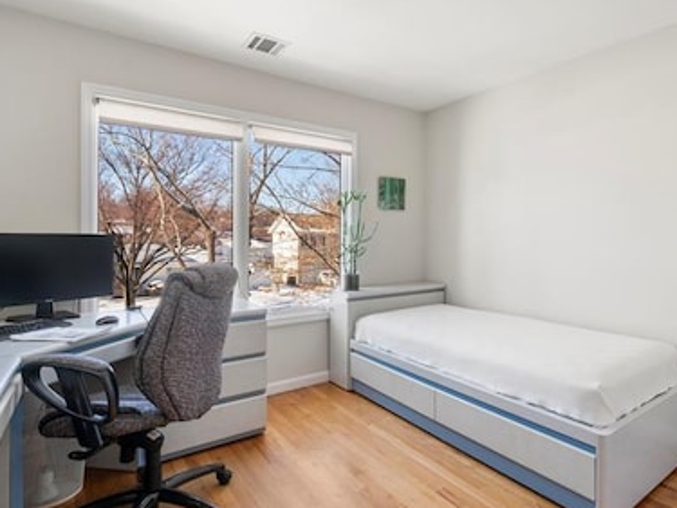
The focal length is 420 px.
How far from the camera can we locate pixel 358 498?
2.13 meters

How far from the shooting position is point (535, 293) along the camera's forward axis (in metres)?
3.12

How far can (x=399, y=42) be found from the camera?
2.74 metres

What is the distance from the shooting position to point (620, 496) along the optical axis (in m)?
1.74

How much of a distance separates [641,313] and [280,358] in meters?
2.65

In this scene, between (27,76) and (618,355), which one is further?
(27,76)

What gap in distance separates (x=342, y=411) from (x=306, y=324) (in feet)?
2.67

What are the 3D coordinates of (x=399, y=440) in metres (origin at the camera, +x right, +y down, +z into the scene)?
(0.41, 1.13, 2.65)

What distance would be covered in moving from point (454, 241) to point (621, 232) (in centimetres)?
161

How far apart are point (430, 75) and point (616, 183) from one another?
1.65 metres

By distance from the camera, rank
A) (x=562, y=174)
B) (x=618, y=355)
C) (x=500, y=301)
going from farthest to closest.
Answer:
(x=500, y=301) → (x=562, y=174) → (x=618, y=355)

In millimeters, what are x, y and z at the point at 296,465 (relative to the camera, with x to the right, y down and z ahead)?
(-185, 1146, 2479)

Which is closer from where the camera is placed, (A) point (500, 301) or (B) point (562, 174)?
(B) point (562, 174)

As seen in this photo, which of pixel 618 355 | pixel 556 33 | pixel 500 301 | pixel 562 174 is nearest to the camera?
pixel 618 355

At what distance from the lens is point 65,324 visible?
2.45 m

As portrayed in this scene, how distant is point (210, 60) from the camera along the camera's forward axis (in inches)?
128

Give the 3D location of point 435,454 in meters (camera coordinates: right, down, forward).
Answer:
(0.59, 1.14, 2.44)

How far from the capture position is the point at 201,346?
200cm

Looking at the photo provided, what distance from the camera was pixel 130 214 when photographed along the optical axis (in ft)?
10.2

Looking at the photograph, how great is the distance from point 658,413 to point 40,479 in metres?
2.96

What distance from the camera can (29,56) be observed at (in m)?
2.74

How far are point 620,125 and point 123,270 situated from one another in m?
3.38

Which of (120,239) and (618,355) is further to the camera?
(120,239)
